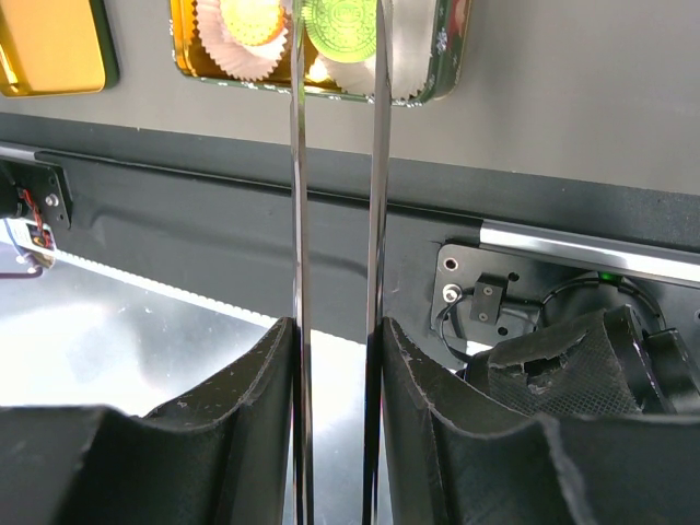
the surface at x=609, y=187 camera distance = 24 cm.
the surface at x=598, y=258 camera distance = 25 cm.
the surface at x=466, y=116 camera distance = 25 cm.
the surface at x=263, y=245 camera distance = 36 cm.
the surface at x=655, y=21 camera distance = 20 cm.
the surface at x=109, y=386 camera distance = 58 cm.
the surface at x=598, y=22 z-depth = 21 cm.
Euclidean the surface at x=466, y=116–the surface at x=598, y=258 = 11 cm.
